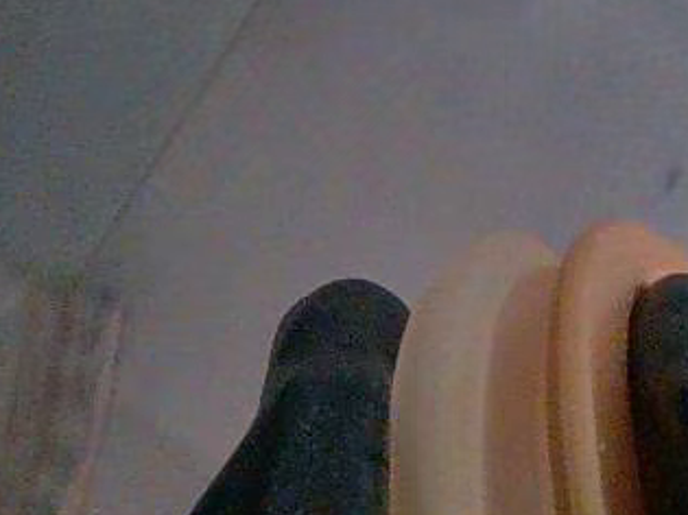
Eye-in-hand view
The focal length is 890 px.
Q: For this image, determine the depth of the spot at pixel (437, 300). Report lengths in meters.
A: The depth is 0.089 meters.
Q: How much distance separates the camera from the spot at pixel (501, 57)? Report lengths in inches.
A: The camera is 25.5 inches from the spot at pixel (501, 57).
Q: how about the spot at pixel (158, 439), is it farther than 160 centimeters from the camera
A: no
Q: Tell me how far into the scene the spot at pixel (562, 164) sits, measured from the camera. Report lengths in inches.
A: Around 25.1 inches.
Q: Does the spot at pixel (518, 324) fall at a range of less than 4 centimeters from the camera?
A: no
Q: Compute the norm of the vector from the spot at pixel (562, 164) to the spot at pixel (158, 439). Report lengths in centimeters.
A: Close to 35.7 centimeters.
